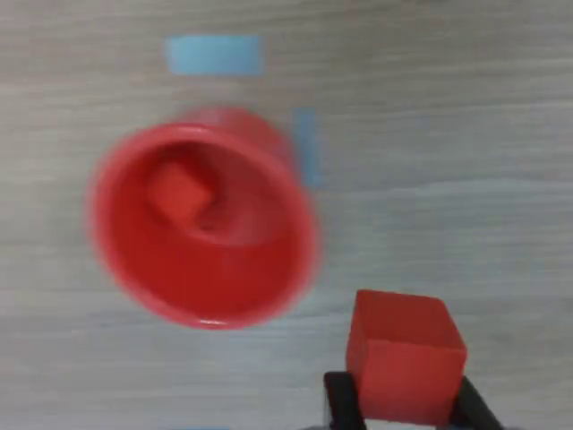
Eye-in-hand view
At what distance from the camera does pixel [132, 193] appear? I need it in centimeters.
about 25.4 centimeters
Which object lies further away from the lens, pixel [474, 224] or pixel [209, 401]?
pixel [209, 401]
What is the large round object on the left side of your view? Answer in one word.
cup
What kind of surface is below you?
It is a greyish surface with a wood-grain look.
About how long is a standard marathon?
about 42 kilometres
Quick one: how much further out is pixel [524, 354] than pixel [374, 38]? I need it in centimeters.
about 7.1 centimeters
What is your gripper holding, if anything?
a red cube
Please tell me whether the red cup near [203, 217] or the held red cube near [405, 356] is farther from the camera.
the red cup
